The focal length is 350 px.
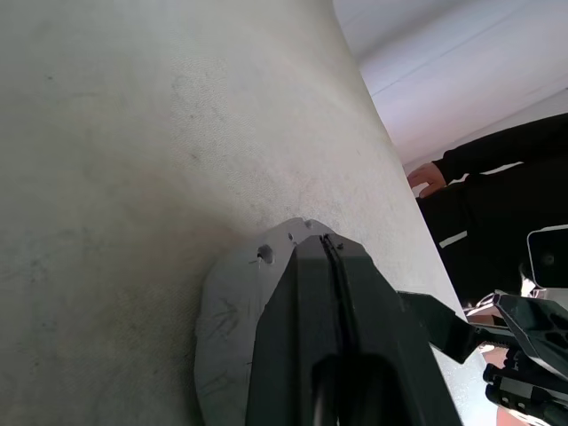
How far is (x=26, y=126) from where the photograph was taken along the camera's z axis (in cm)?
9.8

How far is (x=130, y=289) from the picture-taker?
10.2cm

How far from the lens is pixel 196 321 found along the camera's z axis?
11.2 cm

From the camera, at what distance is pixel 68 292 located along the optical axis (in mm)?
89

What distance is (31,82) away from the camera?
10.6 cm

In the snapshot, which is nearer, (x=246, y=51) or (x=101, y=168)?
(x=101, y=168)

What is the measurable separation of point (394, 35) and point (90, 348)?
100.1cm

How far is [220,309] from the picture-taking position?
115mm

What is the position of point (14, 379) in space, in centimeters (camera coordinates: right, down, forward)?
(-5.7, 3.5, 7.3)

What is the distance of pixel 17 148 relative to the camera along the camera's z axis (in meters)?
0.094

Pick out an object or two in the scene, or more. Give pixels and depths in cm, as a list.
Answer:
- lid [232,306]: 11.3 cm

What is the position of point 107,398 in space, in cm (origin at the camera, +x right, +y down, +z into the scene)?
(-4.3, 4.6, 8.5)

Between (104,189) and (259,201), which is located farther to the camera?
(259,201)

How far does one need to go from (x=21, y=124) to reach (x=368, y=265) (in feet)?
0.333

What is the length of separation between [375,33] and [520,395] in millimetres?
899

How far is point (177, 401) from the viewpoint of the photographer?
0.321ft

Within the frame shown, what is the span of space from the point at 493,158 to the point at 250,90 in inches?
33.52

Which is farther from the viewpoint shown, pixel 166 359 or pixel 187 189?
pixel 187 189
